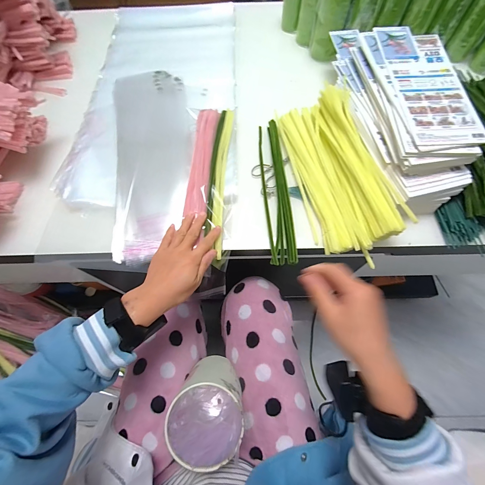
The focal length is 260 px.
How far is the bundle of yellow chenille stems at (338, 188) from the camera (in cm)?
44.7
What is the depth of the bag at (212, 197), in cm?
45.8
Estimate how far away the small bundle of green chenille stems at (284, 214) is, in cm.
46.0
